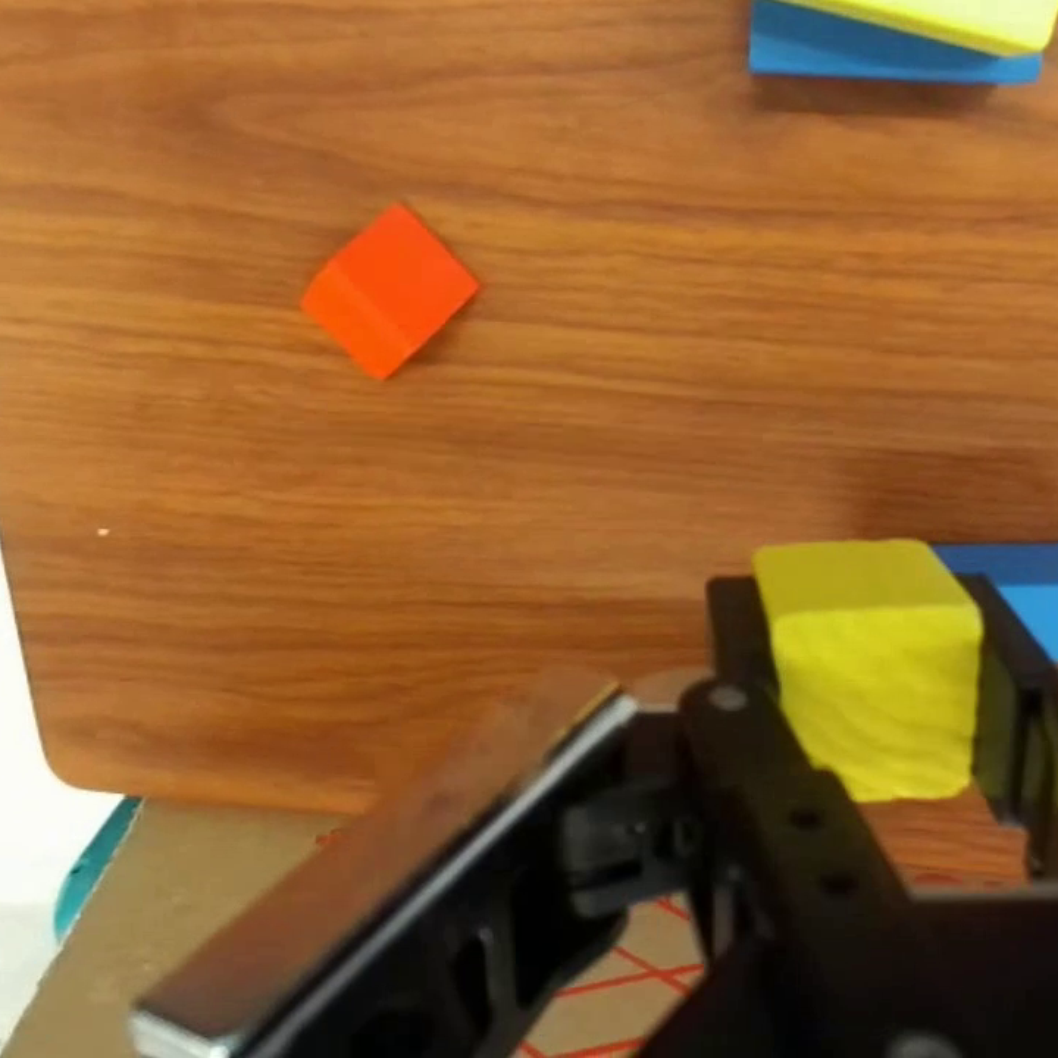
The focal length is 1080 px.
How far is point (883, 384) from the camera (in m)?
0.294
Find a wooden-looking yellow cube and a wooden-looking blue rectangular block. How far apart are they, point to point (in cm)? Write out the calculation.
Wooden-looking yellow cube: pixel (870, 626), depth ~ 14.9 cm
Wooden-looking blue rectangular block: pixel (1052, 592), depth ~ 28.8 cm
Difference in the image plane ~ 7.3 cm
Depth difference = 28.8 - 14.9 = 13.9 cm
Distance = sqrt(difference in the image plane**2 + depth difference**2) = sqrt(7.3**2 + 13.9**2) = 15.7 cm
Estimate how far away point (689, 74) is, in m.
0.265
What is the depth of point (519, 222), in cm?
28.3
